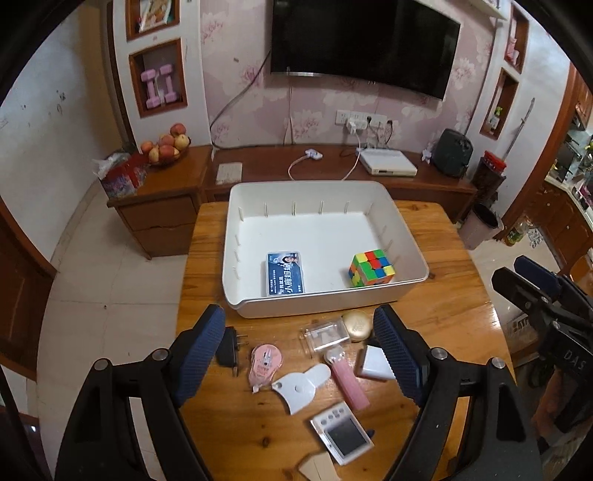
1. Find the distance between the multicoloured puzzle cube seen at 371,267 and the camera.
That's 0.350 m.
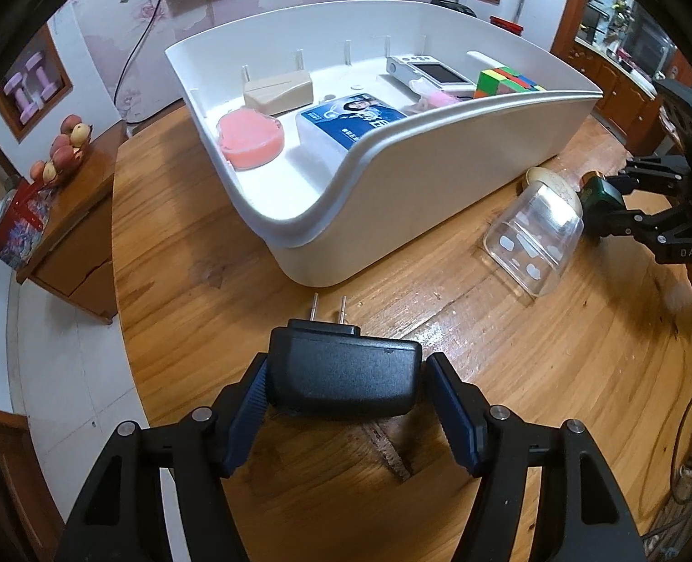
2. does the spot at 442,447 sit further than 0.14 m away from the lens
No.
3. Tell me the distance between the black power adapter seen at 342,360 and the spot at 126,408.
About 1.004 m, straight-line.
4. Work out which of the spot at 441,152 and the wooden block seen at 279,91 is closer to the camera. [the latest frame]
The spot at 441,152, I think.
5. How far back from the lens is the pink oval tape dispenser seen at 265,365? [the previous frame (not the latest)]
It's roughly 0.284 m from the lens.
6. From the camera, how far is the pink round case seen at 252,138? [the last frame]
I'd say 0.161 m.
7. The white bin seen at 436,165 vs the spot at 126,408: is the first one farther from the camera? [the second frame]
No.
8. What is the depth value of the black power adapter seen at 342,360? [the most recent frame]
0.101 m from the camera.
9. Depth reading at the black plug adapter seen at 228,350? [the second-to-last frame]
Approximately 0.287 m.
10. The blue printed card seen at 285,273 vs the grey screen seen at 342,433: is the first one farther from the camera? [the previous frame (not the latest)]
Yes.
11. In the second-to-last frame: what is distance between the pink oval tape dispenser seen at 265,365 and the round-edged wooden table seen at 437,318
~0.316 m
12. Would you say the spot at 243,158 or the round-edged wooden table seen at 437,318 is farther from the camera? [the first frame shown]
I think the spot at 243,158.
